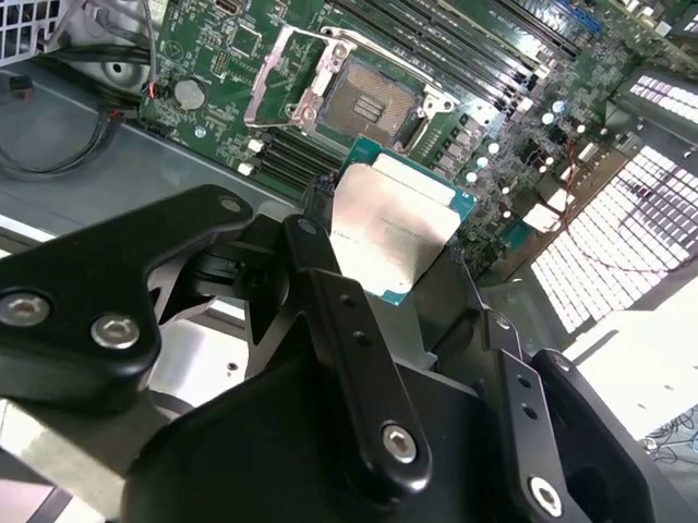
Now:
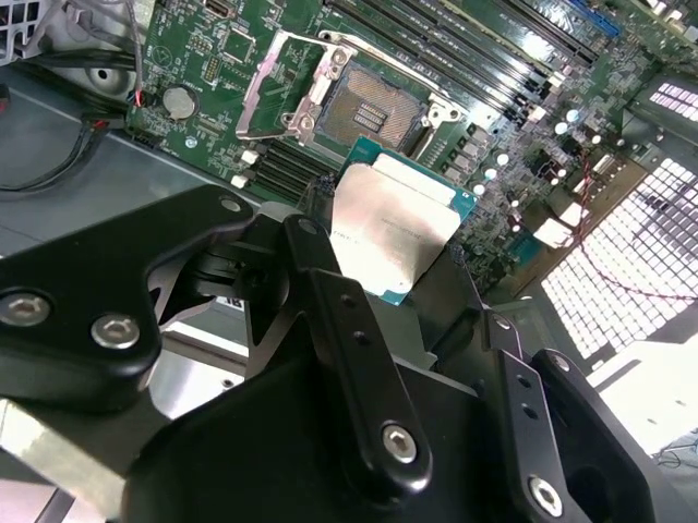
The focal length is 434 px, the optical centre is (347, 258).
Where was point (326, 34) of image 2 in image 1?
[328, 30]
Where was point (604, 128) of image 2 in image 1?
[589, 118]
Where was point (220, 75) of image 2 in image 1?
[228, 69]
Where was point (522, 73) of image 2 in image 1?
[511, 66]
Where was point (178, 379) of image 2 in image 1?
[186, 358]
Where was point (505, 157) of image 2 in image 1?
[496, 146]
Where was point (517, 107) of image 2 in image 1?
[506, 98]
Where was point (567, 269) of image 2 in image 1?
[554, 251]
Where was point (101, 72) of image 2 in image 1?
[116, 66]
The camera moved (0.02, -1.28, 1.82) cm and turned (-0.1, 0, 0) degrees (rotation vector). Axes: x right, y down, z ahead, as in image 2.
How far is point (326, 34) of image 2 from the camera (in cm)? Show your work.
Same point in image 1: (328, 30)
Lens distortion: small
Corrected for the turn = (328, 30) rotated by (0.1, 0, 0) degrees = (328, 29)
Disparity in y = 29 - 34 = -5 px, too small to triangulate
Depth by eye ≈ 25.7 cm
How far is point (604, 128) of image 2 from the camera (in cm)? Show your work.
Same point in image 1: (589, 118)
Lens distortion: small
Corrected for the turn = (589, 118) rotated by (0.1, 0, 0) degrees = (589, 117)
Disparity in x = 589 - 604 = -15 px
Pixels from centre = 589 - 347 = 242 px
Depth = (focal length * move right - pixels from centre * move ahead) / disparity = (434 * 0.02 - 242 * 1.82) / (-15) = (8.68 - 440.44) / (-15) = -431.76 / (-15) = 28.8 cm
